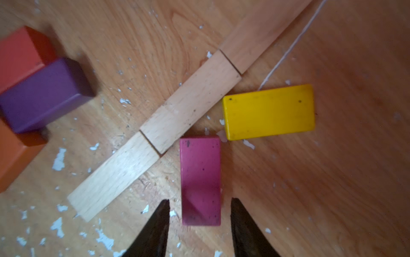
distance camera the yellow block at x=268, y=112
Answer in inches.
About 4 in from the camera.
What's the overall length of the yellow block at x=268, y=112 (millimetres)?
61 mm or so.
